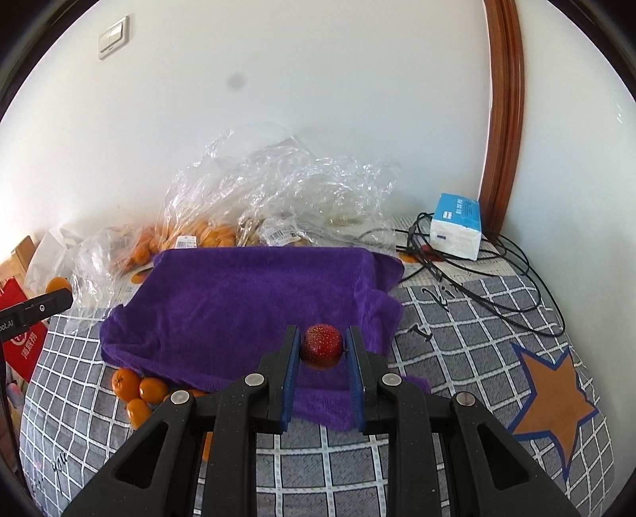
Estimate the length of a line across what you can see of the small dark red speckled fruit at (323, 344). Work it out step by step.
Real size ≈ 2.2 cm
Edges: (315, 368), (330, 325)
Apparent size = √((330 - 315)² + (368 - 325)²) = 46 px
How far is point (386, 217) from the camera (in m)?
0.40
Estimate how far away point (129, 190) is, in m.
0.41
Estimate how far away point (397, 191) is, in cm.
46.7
